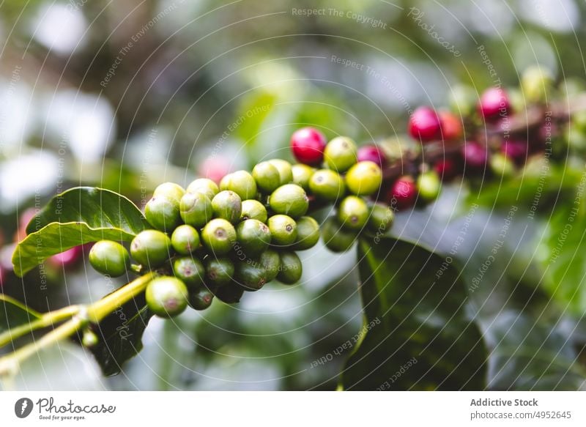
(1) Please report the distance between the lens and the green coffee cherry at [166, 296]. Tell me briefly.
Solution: Looks like 25.3 cm.
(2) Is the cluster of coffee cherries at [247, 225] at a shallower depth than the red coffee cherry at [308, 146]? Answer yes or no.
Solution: Yes
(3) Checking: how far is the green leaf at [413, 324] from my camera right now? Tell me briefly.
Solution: It's about 32.1 cm away.
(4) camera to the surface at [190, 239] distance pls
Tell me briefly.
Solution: The surface at [190, 239] sits about 25.8 cm away.
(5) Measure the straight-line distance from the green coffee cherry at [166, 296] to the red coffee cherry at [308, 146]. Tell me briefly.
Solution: Just about 8.4 cm.
